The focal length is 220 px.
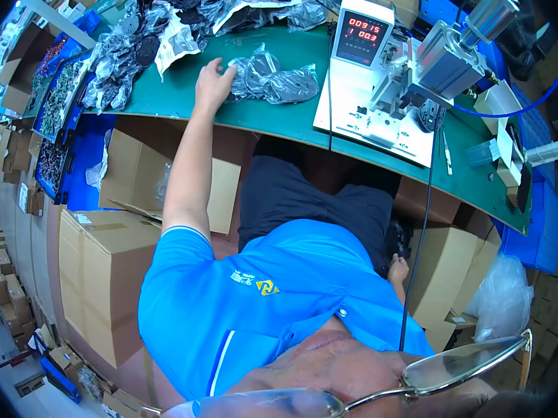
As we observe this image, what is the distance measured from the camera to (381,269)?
1.949 feet

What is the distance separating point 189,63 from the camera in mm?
487

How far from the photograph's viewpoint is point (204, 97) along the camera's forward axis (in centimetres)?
38.2

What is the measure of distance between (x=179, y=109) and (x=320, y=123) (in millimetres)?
376

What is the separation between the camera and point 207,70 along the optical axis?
384 mm

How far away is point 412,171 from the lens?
0.444 metres

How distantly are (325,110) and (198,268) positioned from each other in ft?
1.298

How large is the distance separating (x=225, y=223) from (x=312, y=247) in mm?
542

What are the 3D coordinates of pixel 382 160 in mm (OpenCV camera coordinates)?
(241, -111, 448)

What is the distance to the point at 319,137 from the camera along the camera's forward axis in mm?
459

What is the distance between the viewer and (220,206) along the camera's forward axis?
2.709 feet

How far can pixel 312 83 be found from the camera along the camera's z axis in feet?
1.455

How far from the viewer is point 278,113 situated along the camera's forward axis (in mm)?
462

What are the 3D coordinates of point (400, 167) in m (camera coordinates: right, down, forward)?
(0.289, -0.098, 0.445)

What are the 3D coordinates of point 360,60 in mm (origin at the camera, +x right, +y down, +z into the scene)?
(198, -356, 397)
